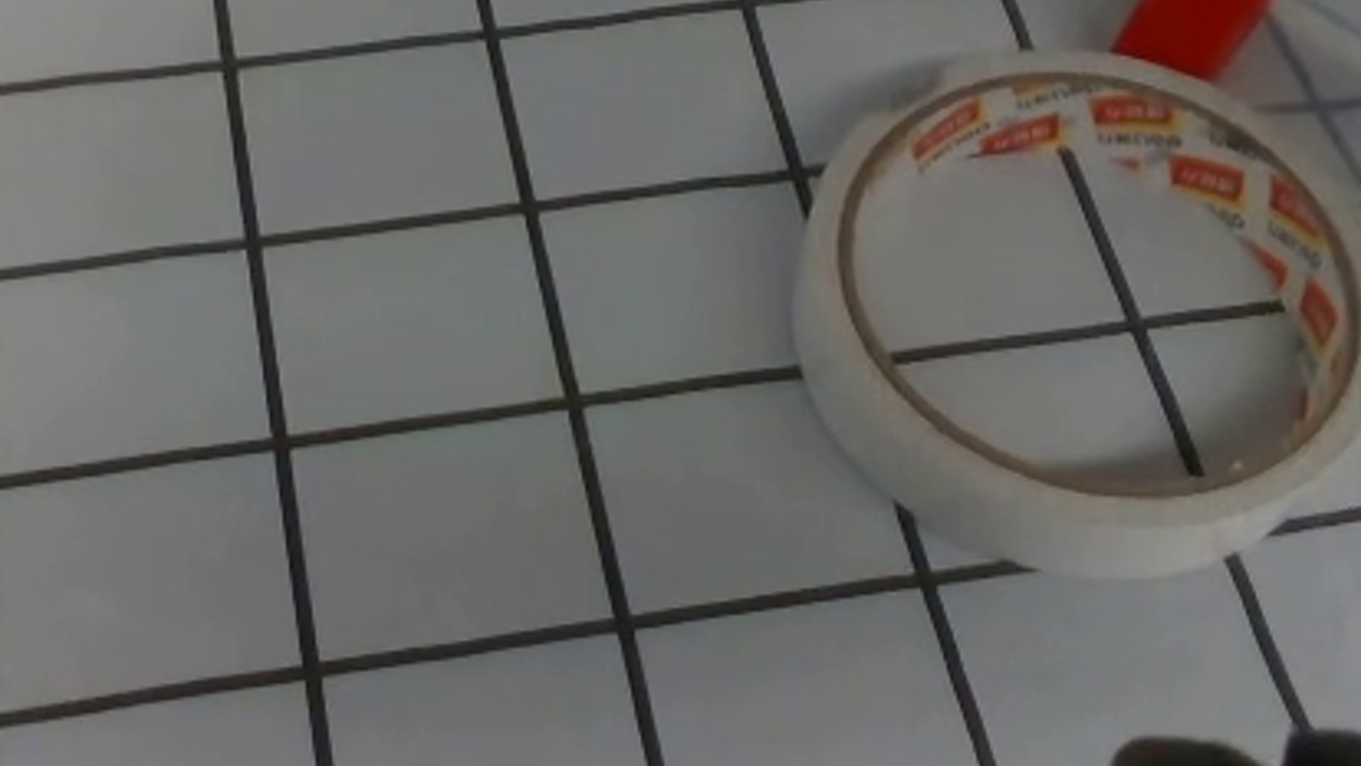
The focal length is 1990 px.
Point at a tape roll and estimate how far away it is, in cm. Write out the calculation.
Pixel: (1135, 116)
Edges: (851, 132), (1305, 485)
Apparent size = √((1305 - 851)² + (485 - 132)²) = 575 px
Physical size ≈ 9.5 cm
Distance = focal length · physical size / apparent size = 1990 · 9.5 / 575 = 32.9 cm
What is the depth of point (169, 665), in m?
0.316
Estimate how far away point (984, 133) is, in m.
0.370
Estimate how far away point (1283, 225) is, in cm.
35.5
